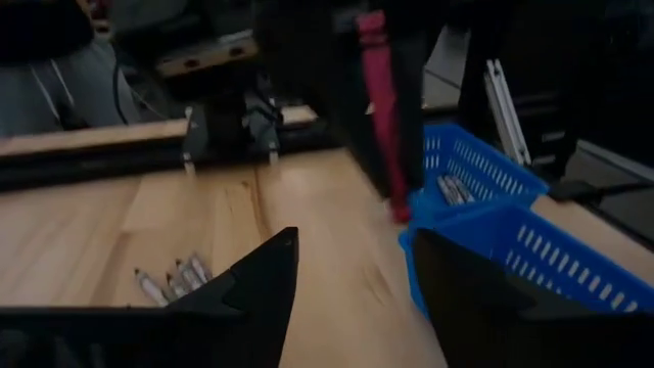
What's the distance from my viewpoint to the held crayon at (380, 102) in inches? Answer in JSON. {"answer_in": 5}
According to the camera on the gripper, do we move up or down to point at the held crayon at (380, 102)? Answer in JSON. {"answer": "up"}
